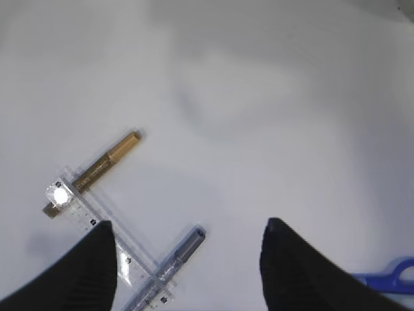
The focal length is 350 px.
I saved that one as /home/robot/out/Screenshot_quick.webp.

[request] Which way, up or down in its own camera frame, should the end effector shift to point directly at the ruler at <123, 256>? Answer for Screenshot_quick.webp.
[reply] down
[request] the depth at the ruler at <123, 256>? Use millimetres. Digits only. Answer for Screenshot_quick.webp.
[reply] 346
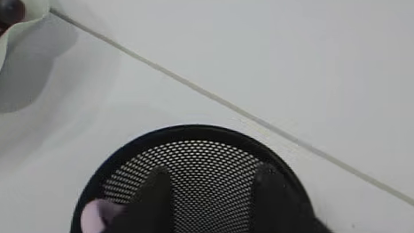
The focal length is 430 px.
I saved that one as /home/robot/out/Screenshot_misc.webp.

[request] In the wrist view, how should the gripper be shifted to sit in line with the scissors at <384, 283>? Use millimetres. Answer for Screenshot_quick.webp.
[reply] 165 to the right and 140 down
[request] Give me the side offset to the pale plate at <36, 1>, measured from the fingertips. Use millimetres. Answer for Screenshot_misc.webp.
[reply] 121 to the left
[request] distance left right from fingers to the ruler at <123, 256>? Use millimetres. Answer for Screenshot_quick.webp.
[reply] 60 to the left
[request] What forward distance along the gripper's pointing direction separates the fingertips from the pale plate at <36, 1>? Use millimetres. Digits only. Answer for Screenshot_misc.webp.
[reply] 217
